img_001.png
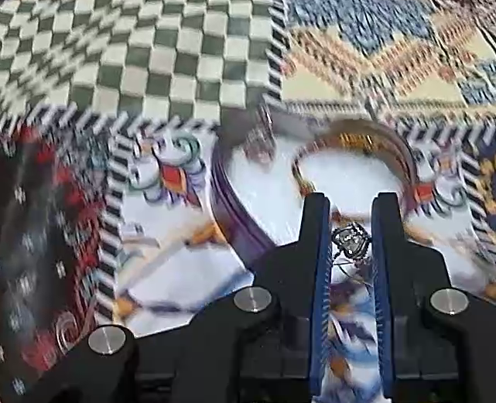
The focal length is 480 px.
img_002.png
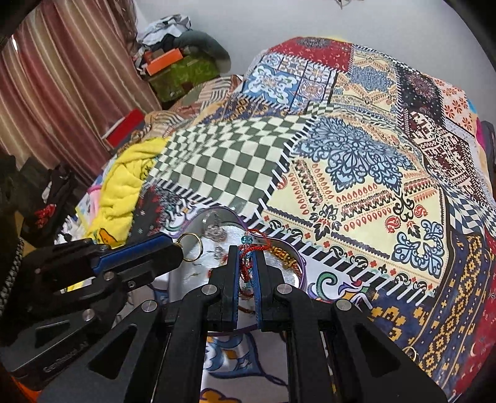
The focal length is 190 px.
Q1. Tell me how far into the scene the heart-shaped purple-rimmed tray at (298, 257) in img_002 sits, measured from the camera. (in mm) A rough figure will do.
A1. 116 millimetres

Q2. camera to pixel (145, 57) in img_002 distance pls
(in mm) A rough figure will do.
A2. 1043 millimetres

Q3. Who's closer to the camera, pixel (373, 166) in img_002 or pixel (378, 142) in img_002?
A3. pixel (373, 166) in img_002

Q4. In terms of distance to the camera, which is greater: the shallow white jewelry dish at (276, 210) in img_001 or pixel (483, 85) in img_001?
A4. pixel (483, 85) in img_001

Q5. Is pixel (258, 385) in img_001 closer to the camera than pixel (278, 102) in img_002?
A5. yes

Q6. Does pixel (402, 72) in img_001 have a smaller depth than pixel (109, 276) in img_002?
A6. no

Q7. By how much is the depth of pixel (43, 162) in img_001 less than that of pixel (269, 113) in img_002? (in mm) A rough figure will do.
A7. 132 millimetres

